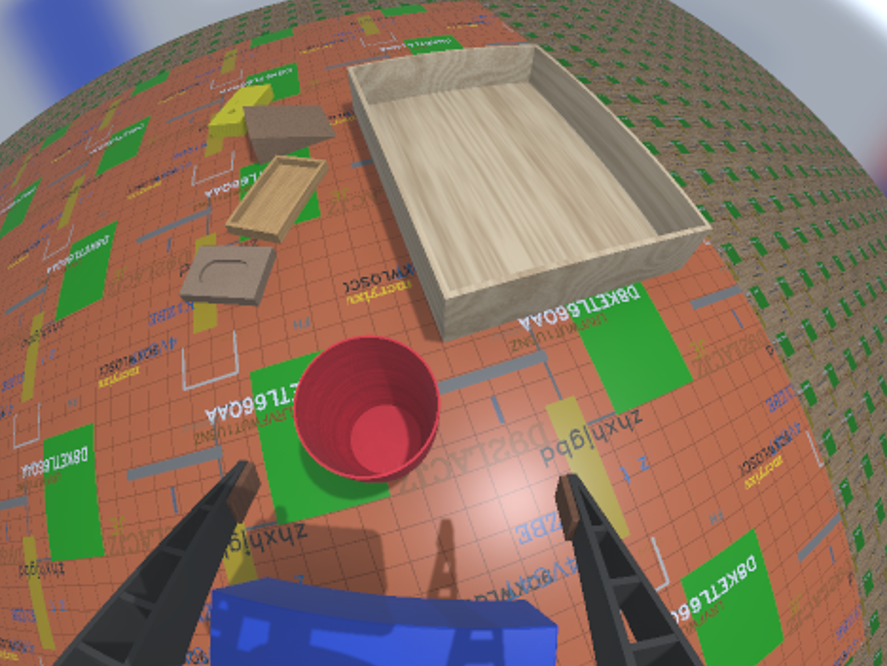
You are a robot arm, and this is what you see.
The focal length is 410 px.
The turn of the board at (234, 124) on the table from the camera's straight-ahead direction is 7 deg.
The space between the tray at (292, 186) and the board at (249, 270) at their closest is 0.4 inches.
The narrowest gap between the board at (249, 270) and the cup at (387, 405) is 4.2 inches.
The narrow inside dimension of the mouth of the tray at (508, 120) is 7.5 inches.
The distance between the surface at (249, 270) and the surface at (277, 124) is 6.5 inches.
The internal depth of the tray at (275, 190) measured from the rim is 0.3 inches.
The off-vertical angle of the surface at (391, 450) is 90 deg.
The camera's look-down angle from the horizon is 63 deg.
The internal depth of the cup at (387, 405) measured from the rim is 2.7 inches.
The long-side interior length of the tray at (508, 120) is 10.5 inches.
